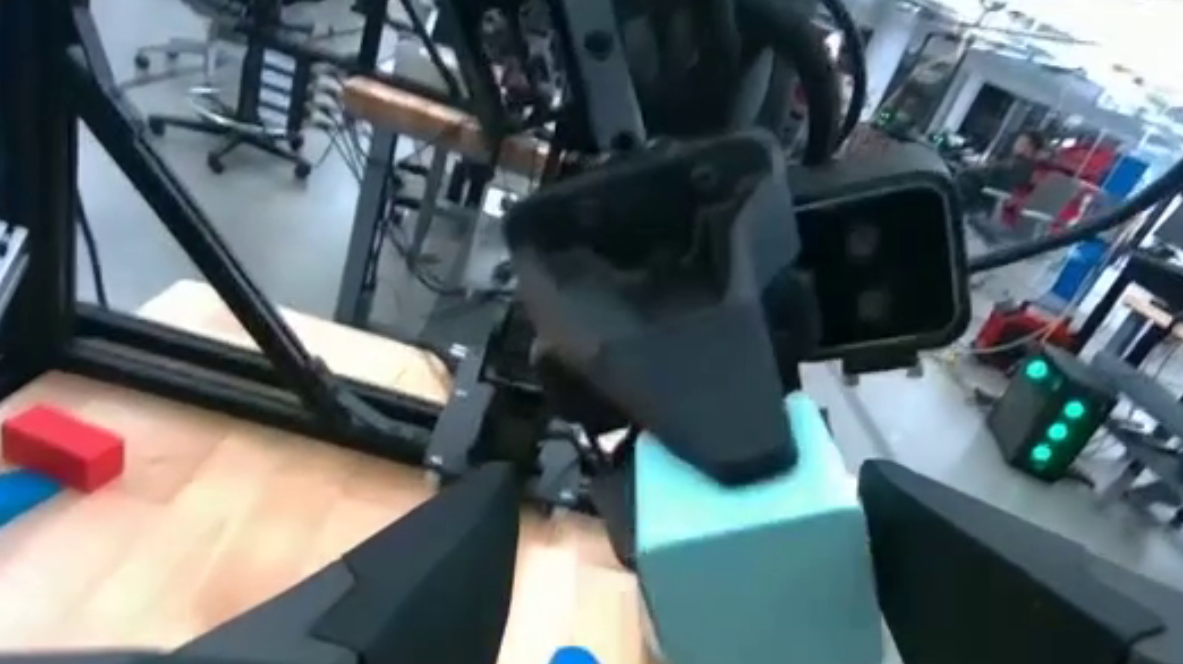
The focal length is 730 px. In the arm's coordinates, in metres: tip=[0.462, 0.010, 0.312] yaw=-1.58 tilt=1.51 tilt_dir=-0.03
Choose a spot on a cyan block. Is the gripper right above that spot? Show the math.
Cyan block: pixel (755, 572)
Where the gripper would land: (694, 499)
Gap right in the picture ≈ 0.006 m
Gap up in the picture ≈ -0.016 m
Picture right, in the arm's axes = (cos(yaw), sin(yaw)) = (cos(-1.58), sin(-1.58)) = (-0.009, -1.000)
Picture up, in the arm's axes = (-sin(yaw), cos(yaw)) = (1.000, -0.009)
Move = gap right × picture right + gap up × picture up = 0.006 × (-0.009, -1.000) + (-0.016) × (1.000, -0.009) = (-0.016, -0.006) m
New position = tip + move = (0.462, 0.010) + (-0.016, -0.006) = (0.446, 0.004) m
Length of the move = √((-0.016)² + (-0.006)²) = 0.017 m
Lined up (within 0.02 m)? 0.017 < 0.02, so yes
